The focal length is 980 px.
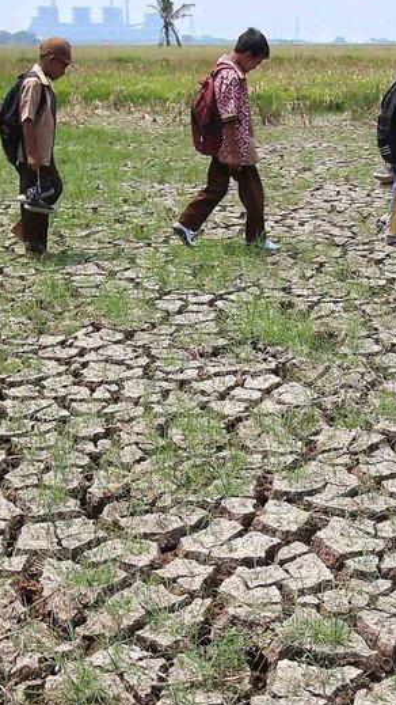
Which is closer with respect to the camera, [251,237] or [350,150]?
[251,237]

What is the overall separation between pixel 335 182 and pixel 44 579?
824cm

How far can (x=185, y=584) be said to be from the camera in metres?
3.01

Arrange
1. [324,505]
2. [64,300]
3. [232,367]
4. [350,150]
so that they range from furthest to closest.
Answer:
[350,150], [64,300], [232,367], [324,505]

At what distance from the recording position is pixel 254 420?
4.31 meters

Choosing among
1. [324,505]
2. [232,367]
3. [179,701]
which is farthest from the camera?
[232,367]

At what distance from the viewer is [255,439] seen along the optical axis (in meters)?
4.11

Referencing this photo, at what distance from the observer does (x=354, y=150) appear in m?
13.5

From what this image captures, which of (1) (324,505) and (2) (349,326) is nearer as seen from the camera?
(1) (324,505)

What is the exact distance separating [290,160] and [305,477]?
9.35m

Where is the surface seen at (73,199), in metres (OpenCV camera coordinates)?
(-1.19, -1.47, 9.67)

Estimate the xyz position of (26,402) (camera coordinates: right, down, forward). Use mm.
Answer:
(-797, 235, 4589)

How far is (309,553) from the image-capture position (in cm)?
319

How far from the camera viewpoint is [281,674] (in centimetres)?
258

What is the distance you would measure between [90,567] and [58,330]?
8.88ft

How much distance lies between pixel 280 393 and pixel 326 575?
169cm

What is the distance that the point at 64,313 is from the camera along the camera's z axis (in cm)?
602

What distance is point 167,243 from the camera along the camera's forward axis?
7705mm

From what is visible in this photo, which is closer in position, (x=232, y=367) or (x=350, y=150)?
(x=232, y=367)

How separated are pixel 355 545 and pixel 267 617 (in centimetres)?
50

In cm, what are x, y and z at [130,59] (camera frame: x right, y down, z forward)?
(-294, -1284, 4457)

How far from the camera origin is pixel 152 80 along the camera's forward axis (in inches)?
990

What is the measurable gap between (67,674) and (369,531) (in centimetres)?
120
